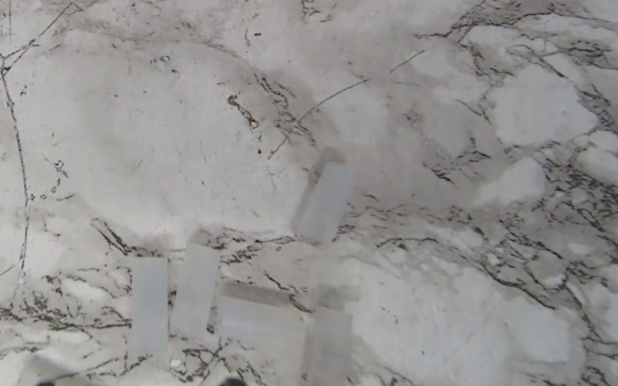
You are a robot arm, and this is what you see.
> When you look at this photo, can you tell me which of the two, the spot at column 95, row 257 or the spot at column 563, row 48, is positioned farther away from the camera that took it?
the spot at column 563, row 48
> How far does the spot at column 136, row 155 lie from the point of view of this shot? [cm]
about 23 cm
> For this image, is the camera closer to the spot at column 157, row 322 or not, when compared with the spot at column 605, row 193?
yes
